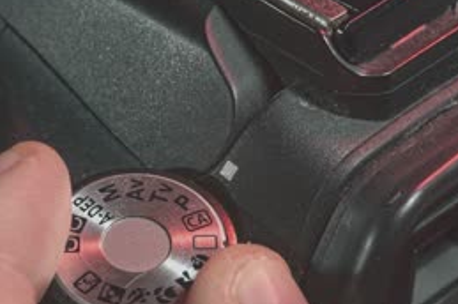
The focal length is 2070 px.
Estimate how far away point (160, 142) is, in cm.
24.8
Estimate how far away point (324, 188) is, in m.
0.237
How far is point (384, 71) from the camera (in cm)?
23.7
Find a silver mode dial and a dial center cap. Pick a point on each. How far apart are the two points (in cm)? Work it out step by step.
Silver mode dial: pixel (138, 244), depth ≈ 23.2 cm
Dial center cap: pixel (137, 244), depth ≈ 23.2 cm
Difference across the image ≈ 0.0 cm
Depth difference = 23.2 - 23.2 = 0.0 cm
Distance = sqrt(difference across the image^2 + depth difference^2) = sqrt(0.0^2 + 0.0^2) = 0.0 cm
